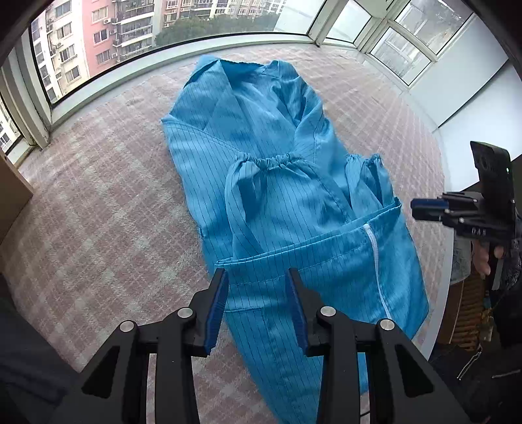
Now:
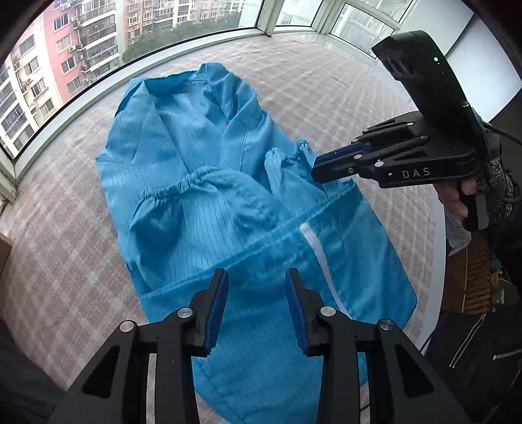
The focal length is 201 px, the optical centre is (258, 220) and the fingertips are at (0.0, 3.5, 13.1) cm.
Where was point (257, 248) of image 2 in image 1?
[338, 233]
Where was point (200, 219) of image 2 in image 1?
[284, 198]
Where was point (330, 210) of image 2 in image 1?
[381, 219]
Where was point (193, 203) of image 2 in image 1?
[278, 182]
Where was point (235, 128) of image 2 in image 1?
[306, 128]
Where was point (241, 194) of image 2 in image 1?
[324, 186]
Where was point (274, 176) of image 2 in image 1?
[353, 180]
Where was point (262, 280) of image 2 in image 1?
[341, 260]
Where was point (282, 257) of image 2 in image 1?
[354, 244]
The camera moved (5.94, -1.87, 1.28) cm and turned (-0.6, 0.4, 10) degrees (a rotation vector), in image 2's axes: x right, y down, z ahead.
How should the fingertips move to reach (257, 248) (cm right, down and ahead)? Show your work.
Same point in image 1: (338, 233)
Lens distortion: small
Corrected for the turn = (338, 233) rotated by (0.6, -0.4, -10) degrees = (337, 217)
Shift in x = 337 - 257 = 80 px
Pixels from centre = 337 - 258 = 79 px
Depth = (focal length × move right - pixels from centre × move ahead) / shift = (201 × 5.94 - 79 × 1.28) / 80 = (1193.94 - 101.12) / 80 = 1092.82 / 80 = 13.7 cm
Right of the camera = (x - centre x) × depth / focal length = (257 - 258) × 13.7 / 201 = -0.1 cm
Down from the camera = (y - centre y) × depth / focal length = (248 - 220) × 13.7 / 201 = 1.9 cm
Offset = (right, down, depth) - fingertips = (-0.1, 1.9, 13.7) - (0.0, 3.5, 13.1) = (-0.1, -1.6, 0.6) cm
Between the fingers? maybe
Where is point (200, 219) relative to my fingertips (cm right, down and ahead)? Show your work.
Same point in image 1: (284, 198)
Lens distortion: small
Corrected for the turn = (284, 198) rotated by (0.6, -0.4, -10) degrees = (278, 192)
Shift in x = 278 - 200 = 78 px
Pixels from centre = 278 - 258 = 20 px
Depth = (focal length × move right - pixels from centre × move ahead) / shift = (201 × 5.94 - 20 × 1.28) / 78 = (1193.94 - 25.6) / 78 = 1168.34 / 78 = 15.0 cm
Right of the camera ≈ -4.5 cm
Down from the camera ≈ -0.1 cm
Offset = (right, down, depth) - fingertips = (-4.5, -0.1, 15.0) - (0.0, 3.5, 13.1) = (-4.5, -3.6, 1.9) cm
Between the fingers? no
